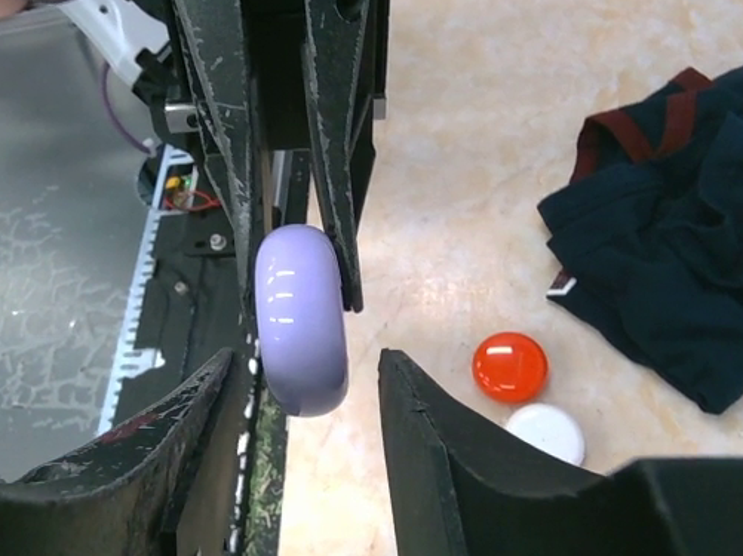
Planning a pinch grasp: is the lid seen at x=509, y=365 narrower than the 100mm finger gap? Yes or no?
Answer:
yes
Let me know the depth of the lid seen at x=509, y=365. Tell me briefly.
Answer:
The lid seen at x=509, y=365 lies at roughly 383mm from the camera.
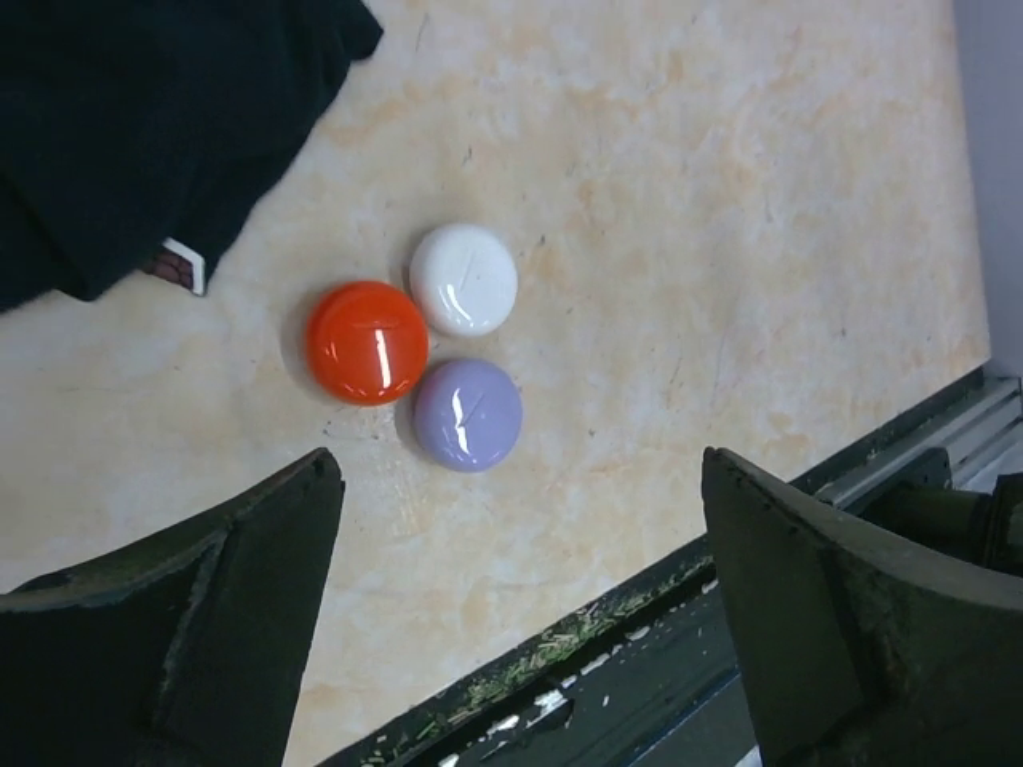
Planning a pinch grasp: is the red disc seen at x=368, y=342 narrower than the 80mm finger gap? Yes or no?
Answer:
yes
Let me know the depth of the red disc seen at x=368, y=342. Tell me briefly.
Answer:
The red disc seen at x=368, y=342 lies at roughly 236mm from the camera.
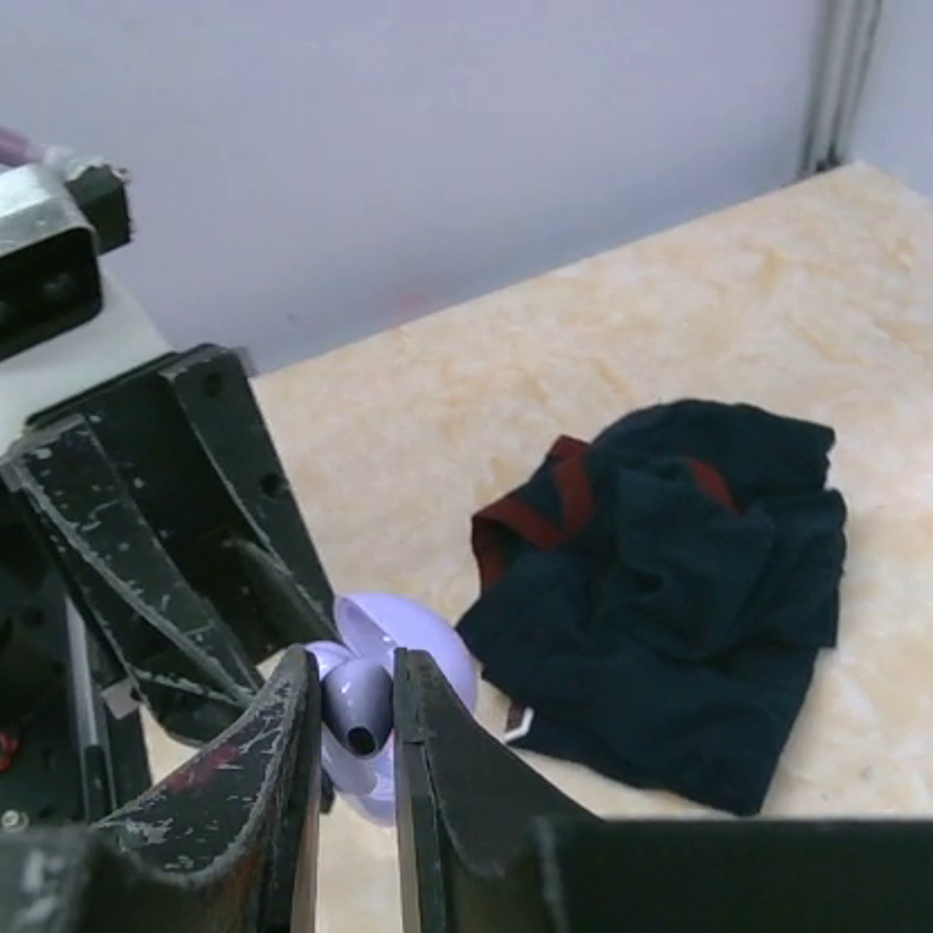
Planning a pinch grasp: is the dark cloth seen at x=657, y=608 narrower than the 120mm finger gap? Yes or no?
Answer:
no
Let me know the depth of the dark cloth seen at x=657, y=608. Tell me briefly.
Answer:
The dark cloth seen at x=657, y=608 lies at roughly 432mm from the camera.
